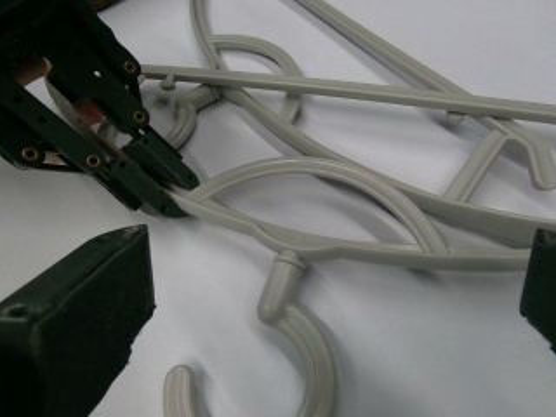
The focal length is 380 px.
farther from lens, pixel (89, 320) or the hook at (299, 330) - The hook at (299, 330).
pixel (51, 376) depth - 58 mm.
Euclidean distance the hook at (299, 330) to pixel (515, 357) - 83 mm.
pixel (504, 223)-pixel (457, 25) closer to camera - Pixel (504, 223).
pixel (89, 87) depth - 176 mm.
